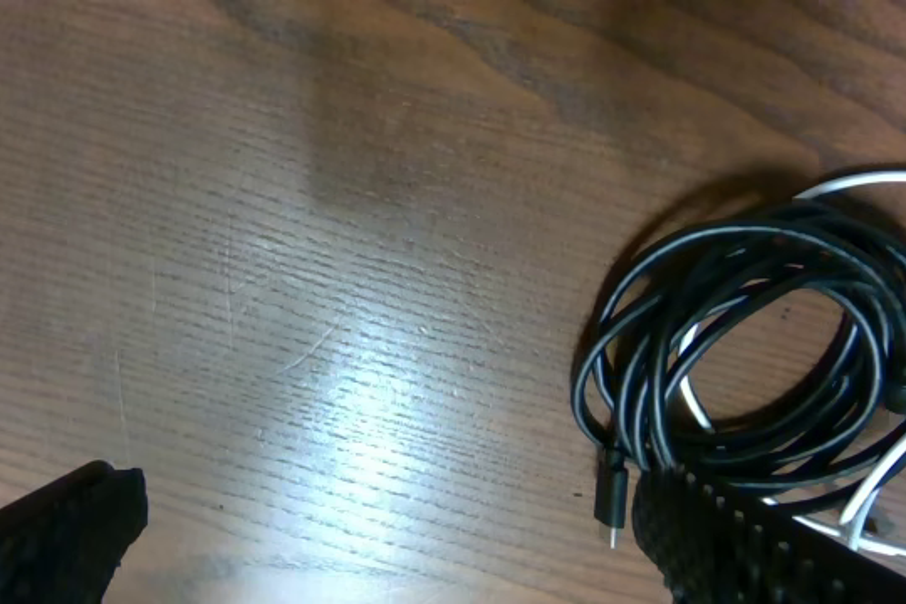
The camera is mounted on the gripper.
> How far to go forward till I'm level with the small plug @ x=611, y=492? Round it.
Roughly 0.07m.
> How big is the sideways gap from the hand to the small plug @ x=611, y=492, and which way? Round it.
0.08m to the right.
